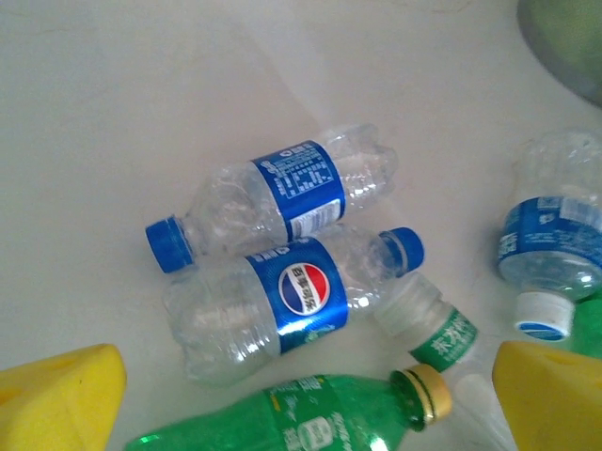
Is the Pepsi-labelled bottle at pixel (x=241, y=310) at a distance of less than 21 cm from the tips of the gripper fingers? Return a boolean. True
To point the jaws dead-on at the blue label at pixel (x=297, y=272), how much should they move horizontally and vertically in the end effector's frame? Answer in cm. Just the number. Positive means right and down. [-0.4, 3.3]
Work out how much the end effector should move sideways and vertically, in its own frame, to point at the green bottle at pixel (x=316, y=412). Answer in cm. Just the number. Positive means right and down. [0.5, 7.8]
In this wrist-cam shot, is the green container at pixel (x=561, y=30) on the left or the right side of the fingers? right
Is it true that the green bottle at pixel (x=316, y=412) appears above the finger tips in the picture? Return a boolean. False
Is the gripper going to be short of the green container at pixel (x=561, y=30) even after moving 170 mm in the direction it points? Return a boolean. True
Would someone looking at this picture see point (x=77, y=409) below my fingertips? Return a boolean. True
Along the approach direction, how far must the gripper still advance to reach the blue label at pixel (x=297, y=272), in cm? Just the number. 9.2
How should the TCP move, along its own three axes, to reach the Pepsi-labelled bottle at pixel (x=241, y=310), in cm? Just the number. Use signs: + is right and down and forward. [-3.1, 4.1, 7.1]
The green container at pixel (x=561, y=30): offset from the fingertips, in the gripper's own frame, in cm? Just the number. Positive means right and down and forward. [25.7, -8.9, 34.9]
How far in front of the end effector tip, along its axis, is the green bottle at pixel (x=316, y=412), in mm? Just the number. 45
